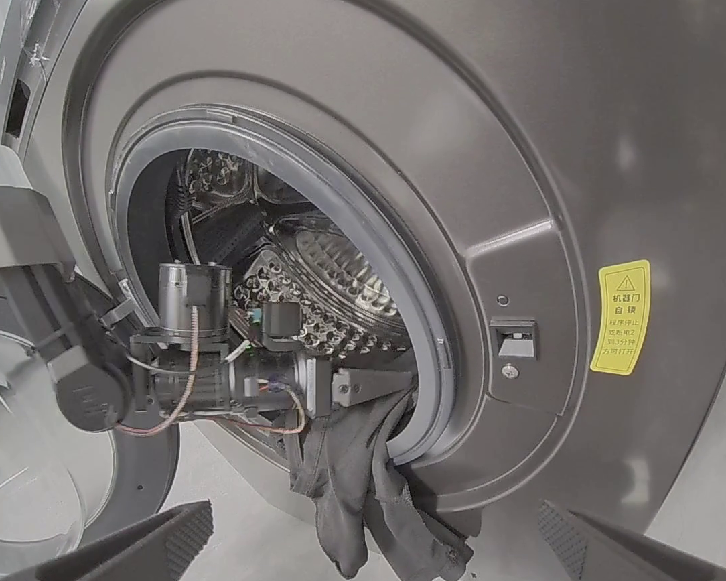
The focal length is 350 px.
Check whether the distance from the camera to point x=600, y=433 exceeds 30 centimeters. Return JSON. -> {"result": false}
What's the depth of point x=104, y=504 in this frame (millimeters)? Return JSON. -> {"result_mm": 306}
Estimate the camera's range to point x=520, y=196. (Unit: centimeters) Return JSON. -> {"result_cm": 12.0}
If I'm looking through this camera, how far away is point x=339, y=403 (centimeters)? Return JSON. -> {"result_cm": 26.6}
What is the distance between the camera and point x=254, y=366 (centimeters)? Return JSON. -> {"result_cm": 25.4}
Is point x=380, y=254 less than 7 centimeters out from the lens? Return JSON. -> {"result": false}
